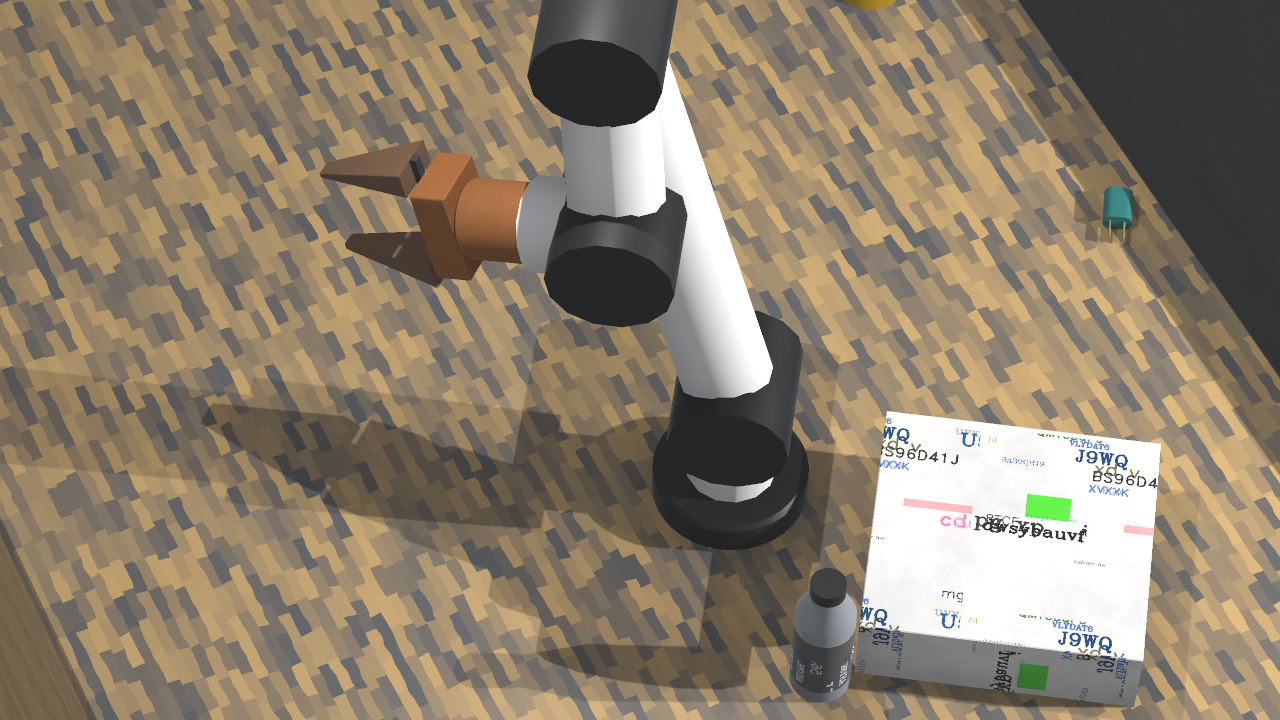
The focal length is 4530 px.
the plug at (1117, 209) to point (887, 514) straight line - 0.4 m
the plug at (1117, 209) depth value - 4.0 m
sensor-to-box at (1009, 559) distance - 3.7 m
